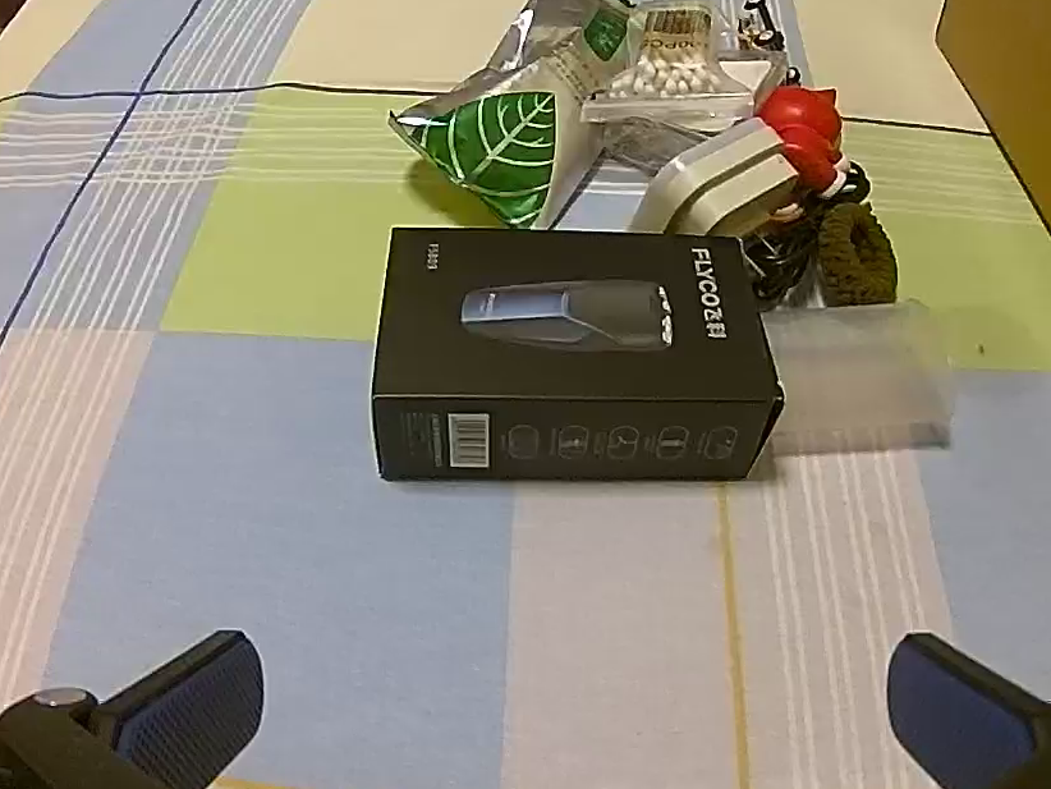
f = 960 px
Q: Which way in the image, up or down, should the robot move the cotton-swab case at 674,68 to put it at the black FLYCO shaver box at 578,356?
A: down
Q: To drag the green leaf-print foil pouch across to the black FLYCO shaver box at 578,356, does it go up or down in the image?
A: down
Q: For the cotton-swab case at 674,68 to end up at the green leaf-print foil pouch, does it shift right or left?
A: left
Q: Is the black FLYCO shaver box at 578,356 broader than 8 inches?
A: nope
